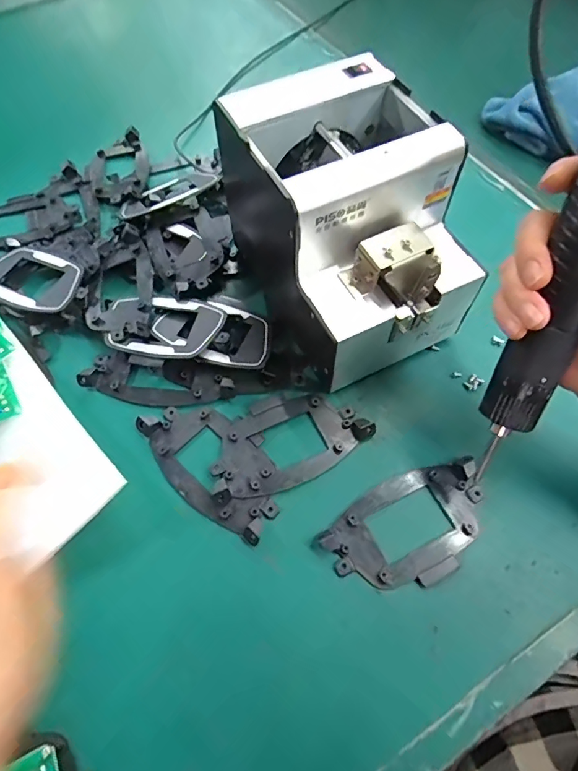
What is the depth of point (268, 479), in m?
0.338
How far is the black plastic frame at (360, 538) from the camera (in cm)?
31.3
